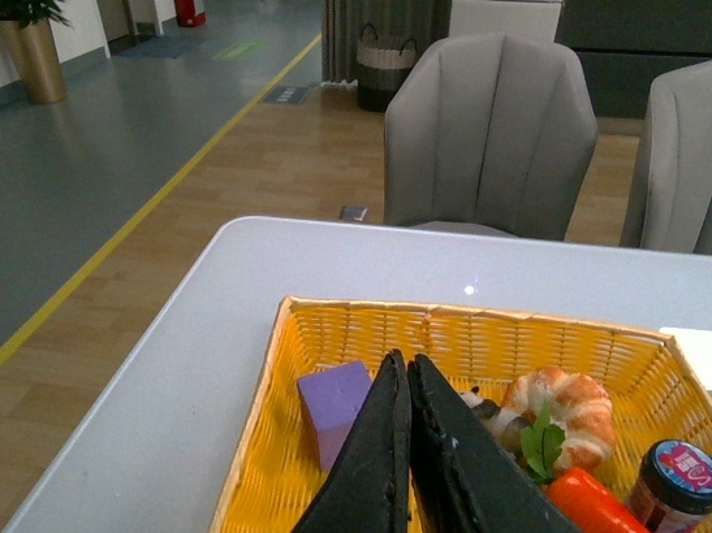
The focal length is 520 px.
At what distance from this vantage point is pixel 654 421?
1.540 ft

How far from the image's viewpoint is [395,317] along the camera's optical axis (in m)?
0.504

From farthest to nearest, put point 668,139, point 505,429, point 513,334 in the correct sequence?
point 668,139 → point 513,334 → point 505,429

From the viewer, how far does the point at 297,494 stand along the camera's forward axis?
413 mm

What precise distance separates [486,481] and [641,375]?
0.509 m

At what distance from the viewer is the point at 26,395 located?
1.455m

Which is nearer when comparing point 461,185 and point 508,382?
point 508,382

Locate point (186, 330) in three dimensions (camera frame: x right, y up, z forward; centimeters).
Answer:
(-19.5, -7.4, 59.9)

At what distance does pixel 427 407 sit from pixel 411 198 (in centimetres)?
107.1

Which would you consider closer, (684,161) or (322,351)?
(322,351)

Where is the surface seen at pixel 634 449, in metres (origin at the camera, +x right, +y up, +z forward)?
(0.243, -0.160, 0.451)

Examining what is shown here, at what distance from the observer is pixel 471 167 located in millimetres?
1094

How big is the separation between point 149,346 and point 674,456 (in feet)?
1.653

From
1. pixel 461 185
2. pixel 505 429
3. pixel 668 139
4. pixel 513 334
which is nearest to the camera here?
pixel 505 429

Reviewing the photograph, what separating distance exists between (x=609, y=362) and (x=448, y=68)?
27.84 inches

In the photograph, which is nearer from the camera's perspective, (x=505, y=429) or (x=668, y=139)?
(x=505, y=429)

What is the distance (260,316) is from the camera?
2.039ft

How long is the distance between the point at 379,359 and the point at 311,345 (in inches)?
2.69

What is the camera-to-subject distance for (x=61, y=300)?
1807 millimetres

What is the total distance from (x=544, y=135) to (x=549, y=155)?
39mm

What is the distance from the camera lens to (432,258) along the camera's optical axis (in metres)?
0.733

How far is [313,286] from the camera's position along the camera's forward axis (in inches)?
26.55

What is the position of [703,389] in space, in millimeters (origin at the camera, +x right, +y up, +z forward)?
(294, -104, 436)
